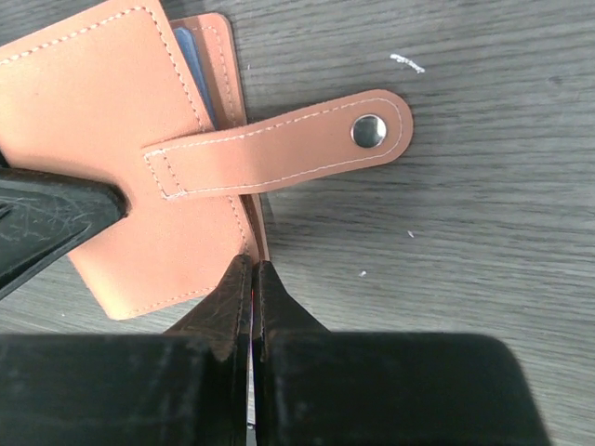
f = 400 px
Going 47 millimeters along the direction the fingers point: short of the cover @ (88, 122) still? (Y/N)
N
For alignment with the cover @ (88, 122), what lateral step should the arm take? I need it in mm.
51 millimeters left
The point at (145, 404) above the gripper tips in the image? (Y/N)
N
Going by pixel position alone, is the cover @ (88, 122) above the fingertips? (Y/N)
Y
